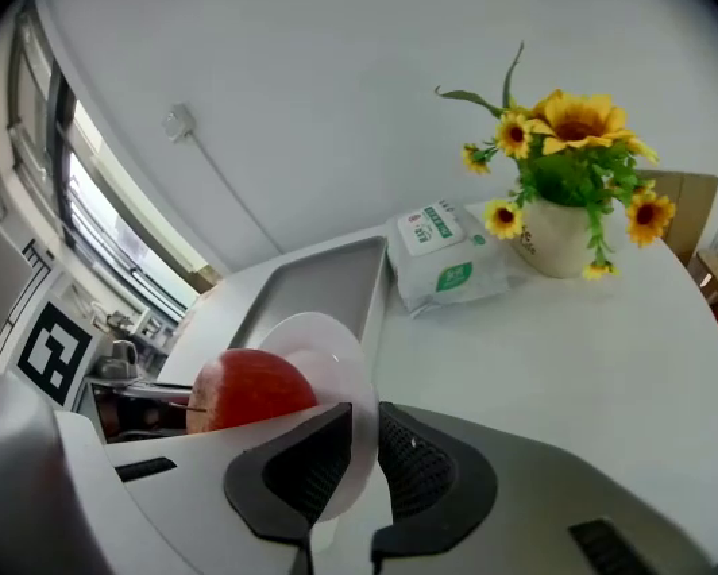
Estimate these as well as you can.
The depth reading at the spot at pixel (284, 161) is 46.1 centimetres.
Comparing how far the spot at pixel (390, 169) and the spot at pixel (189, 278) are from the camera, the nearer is the spot at pixel (390, 169).
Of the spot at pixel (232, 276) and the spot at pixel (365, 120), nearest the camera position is the spot at pixel (365, 120).
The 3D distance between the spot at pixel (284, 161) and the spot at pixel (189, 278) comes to 152.8 centimetres.
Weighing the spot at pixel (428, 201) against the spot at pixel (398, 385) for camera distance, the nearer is the spot at pixel (398, 385).
